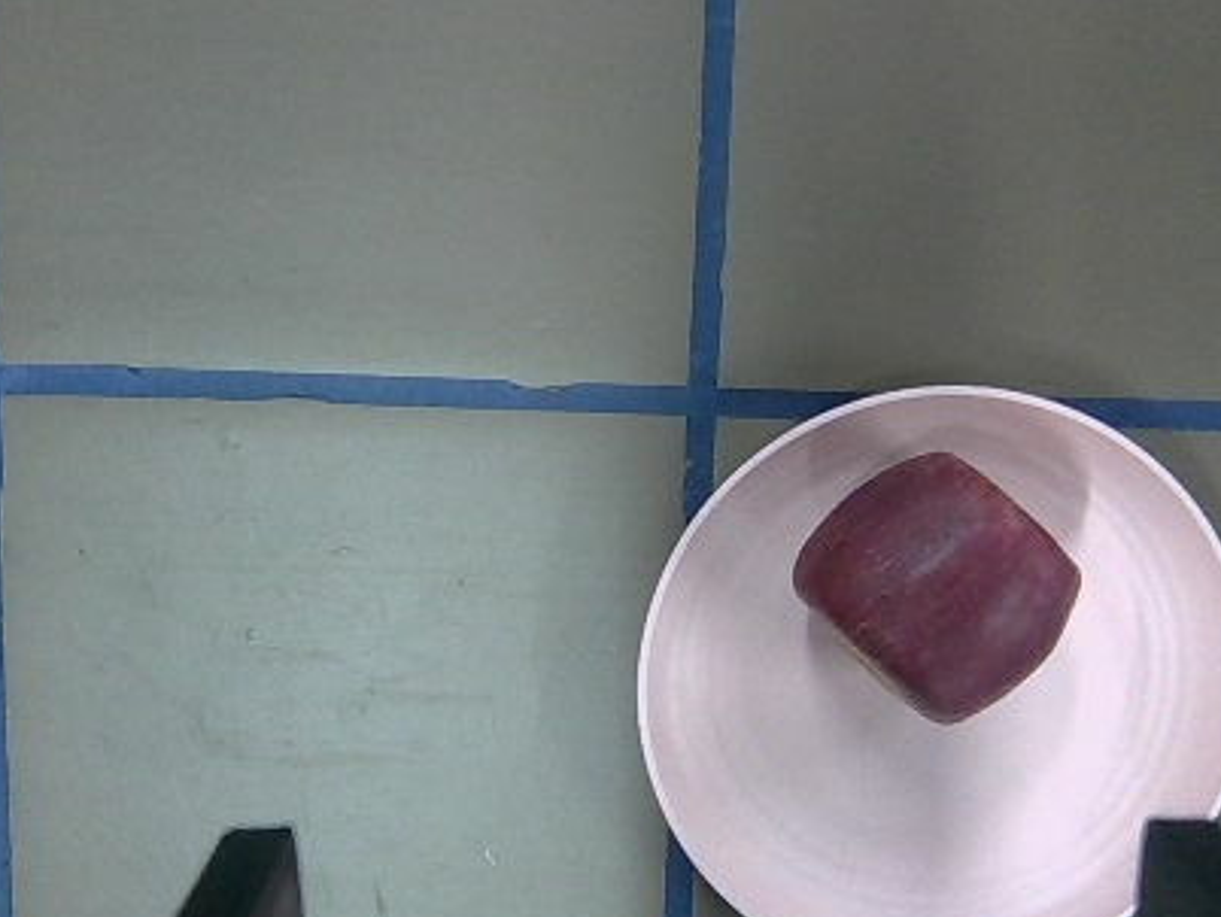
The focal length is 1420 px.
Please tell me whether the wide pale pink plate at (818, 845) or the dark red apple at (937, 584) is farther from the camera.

That would be the wide pale pink plate.

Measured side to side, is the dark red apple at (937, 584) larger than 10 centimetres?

no

